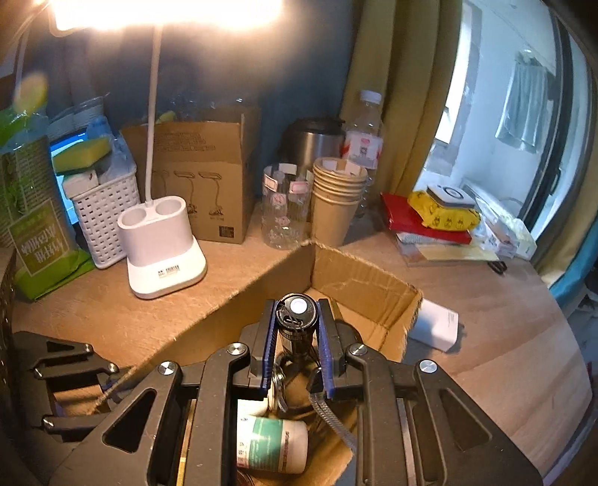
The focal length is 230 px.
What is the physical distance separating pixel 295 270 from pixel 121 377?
0.596 ft

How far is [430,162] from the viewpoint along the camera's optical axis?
183.4 centimetres

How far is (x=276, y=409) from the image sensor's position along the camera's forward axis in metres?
0.138

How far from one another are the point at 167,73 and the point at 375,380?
0.411 meters

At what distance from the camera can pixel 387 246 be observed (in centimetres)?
35.4

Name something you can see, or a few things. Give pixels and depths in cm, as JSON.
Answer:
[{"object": "black cylindrical flashlight", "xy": [296, 317], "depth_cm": 10.9}]

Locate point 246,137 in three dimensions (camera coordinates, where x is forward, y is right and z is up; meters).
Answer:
(0.244, -0.058, 0.125)

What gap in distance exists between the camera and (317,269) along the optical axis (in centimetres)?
25.0

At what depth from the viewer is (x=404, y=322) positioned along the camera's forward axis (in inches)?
7.02

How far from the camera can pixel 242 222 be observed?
0.987 ft

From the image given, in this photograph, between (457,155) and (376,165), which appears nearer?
(376,165)

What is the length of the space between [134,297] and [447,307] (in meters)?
0.403

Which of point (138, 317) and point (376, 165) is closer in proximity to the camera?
point (138, 317)

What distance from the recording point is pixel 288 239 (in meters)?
0.311

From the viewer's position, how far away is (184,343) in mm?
136

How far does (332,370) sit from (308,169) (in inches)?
11.43

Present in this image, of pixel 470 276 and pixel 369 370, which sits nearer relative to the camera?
pixel 369 370

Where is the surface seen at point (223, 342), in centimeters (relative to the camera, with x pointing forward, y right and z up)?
(17.0, -5.9, -8.0)
